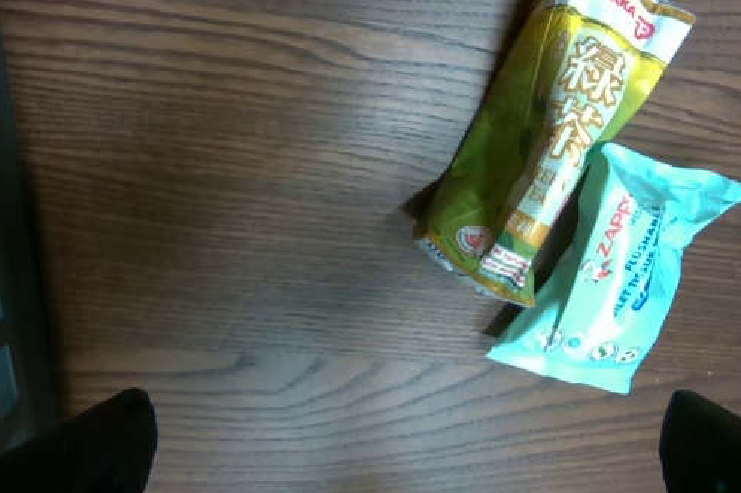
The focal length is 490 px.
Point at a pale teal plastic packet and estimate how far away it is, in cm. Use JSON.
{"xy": [579, 340], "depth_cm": 23.2}
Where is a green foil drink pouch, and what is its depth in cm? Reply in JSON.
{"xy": [601, 36], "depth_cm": 17.2}
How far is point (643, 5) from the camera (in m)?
0.175
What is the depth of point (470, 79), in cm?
22.1
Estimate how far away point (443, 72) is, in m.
0.219
